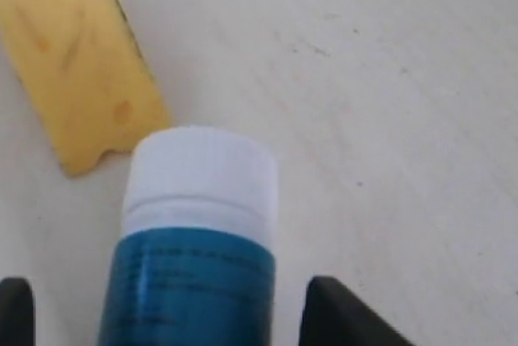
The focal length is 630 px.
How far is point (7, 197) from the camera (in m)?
0.18
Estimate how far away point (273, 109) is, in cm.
19.0
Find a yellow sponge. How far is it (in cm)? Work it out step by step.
Pixel: (59, 27)
Opposite edges: (11, 58), (120, 9)
Apparent size = √((120 - 11)² + (58 - 9)²) = 120 px
Actual size ≈ 3.3 cm
Depth = focal length · actual size / apparent size = 630 · 3.3 / 120 = 17.3 cm
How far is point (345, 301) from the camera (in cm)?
10.7
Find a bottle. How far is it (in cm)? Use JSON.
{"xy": [188, 308], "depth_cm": 10.9}
